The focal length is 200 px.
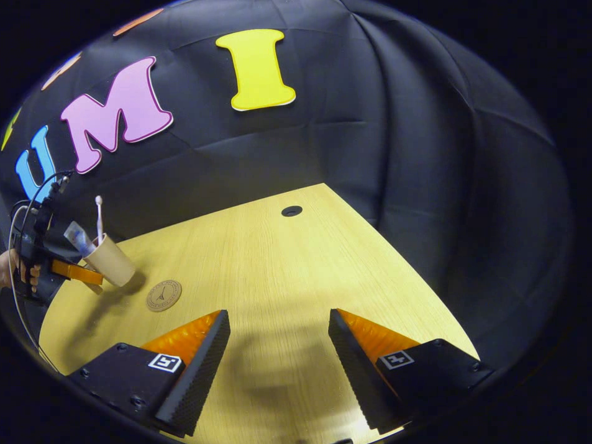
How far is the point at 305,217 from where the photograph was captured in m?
0.478

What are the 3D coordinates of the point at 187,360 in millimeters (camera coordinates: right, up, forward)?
(-52, -81, 67)

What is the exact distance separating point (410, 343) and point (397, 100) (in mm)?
577

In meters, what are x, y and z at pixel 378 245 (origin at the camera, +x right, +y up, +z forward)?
(0.151, -0.047, 0.341)

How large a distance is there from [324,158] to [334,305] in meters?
0.466

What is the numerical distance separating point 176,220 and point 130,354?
0.621m

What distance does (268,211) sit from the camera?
1.759 ft

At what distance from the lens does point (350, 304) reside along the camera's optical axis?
246mm

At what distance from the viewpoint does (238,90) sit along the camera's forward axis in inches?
14.95

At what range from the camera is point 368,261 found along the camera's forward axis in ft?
1.025

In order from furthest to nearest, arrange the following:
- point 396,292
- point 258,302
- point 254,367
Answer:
point 258,302 → point 396,292 → point 254,367

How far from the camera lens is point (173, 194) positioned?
0.512m

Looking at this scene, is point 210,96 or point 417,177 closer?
point 210,96

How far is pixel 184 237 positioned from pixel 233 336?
15.02 inches

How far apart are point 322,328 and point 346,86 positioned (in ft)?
2.056

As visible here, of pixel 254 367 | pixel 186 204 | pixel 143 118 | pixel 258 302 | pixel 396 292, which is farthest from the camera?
pixel 186 204

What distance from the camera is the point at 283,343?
208 millimetres

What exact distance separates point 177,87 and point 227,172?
31.6cm

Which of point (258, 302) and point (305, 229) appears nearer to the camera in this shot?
point (258, 302)

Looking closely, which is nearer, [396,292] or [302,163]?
[396,292]

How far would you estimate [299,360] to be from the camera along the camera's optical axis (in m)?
0.183

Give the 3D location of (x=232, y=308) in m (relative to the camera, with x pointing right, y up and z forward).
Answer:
(-0.095, -0.152, 0.271)

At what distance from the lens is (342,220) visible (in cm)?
43.7
